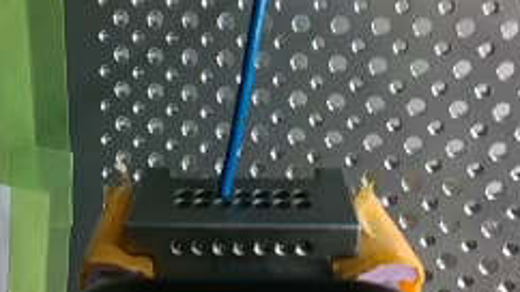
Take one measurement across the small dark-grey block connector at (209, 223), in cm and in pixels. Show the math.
Physical size ≈ 4.0 cm
Edge pixels: (127, 223), (357, 223)
Size in pixels = 357 − 127 = 230 px
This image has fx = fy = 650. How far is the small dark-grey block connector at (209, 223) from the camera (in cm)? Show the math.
Distance from the camera = focal length × physical size ÷ size in pixels = 650 × 4.0 ÷ 230 = 11.3 cm
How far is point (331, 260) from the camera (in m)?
0.113
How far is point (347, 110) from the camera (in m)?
0.335
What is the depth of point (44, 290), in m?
0.403
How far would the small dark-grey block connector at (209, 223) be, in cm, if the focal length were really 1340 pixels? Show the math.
Distance from the camera = focal length × physical size ÷ size in pixels = 1340 × 4.0 ÷ 230 = 23.3 cm
